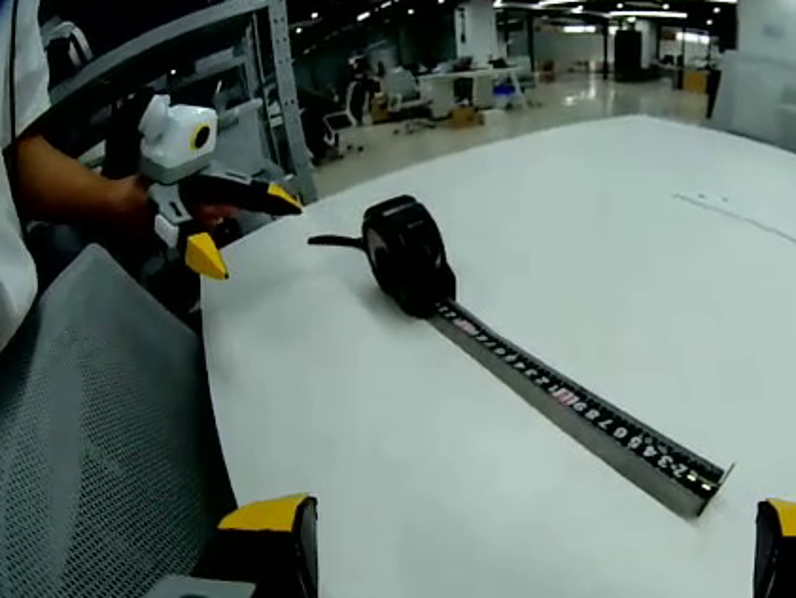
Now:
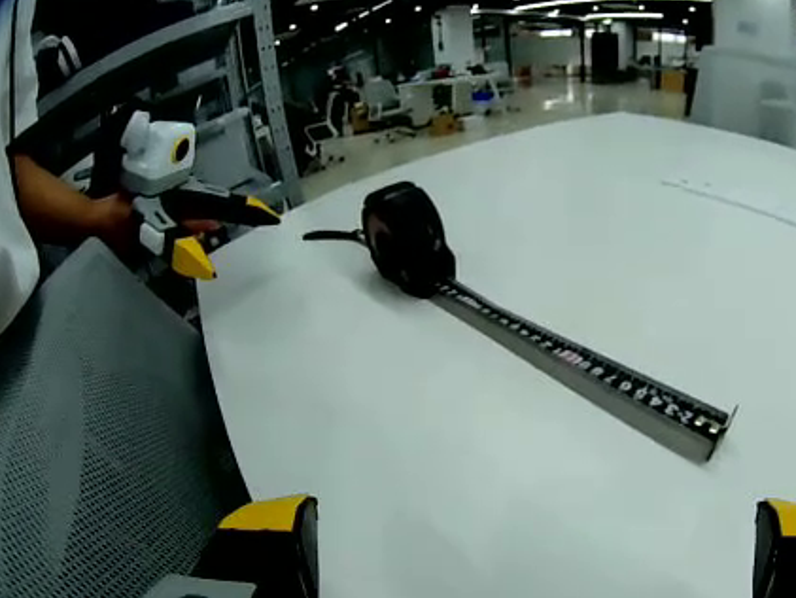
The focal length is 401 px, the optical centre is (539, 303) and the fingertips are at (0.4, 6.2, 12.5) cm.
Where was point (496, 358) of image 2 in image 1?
[491, 388]
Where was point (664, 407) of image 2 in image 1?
[658, 459]
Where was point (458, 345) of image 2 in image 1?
[454, 370]
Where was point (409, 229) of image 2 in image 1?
[407, 248]
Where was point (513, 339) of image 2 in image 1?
[509, 371]
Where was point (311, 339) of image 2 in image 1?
[311, 350]
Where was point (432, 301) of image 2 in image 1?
[430, 323]
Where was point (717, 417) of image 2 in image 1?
[712, 473]
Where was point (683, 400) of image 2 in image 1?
[678, 452]
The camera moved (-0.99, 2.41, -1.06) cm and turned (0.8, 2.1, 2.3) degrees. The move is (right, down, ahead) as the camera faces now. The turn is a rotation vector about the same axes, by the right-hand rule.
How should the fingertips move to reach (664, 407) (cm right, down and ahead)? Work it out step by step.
Same point in image 1: (658, 459)
Lens distortion: too large to triangulate
Estimated depth ~ 20.2 cm
Right of the camera ~ 6.7 cm
Down from the camera ~ 5.6 cm
Offset = (right, down, depth) - fingertips = (6.7, 5.6, 20.2) - (0.4, 6.2, 12.5) = (6.3, -0.6, 7.7) cm
Between the fingers? no
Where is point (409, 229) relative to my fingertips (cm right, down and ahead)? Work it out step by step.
Same point in image 1: (407, 248)
Lens distortion: small
Corrected for the turn = (407, 248) rotated by (-0.8, -2.1, -2.3) degrees = (389, 259)
Shift in y = 259 - 229 = 30 px
Pixels from centre = 259 - 303 = -44 px
Depth = (focal length * move down - pixels from centre * move ahead) / shift = (401 * 2.41 - (-44) * (-1.06)) / 30 = (966.41 - 46.64) / 30 = 919.77 / 30 = 30.7 cm
Right of the camera ~ -10.4 cm
Down from the camera ~ -5.9 cm
Offset = (right, down, depth) - fingertips = (-10.4, -5.9, 30.7) - (0.4, 6.2, 12.5) = (-10.8, -12.1, 18.2) cm
Between the fingers? no
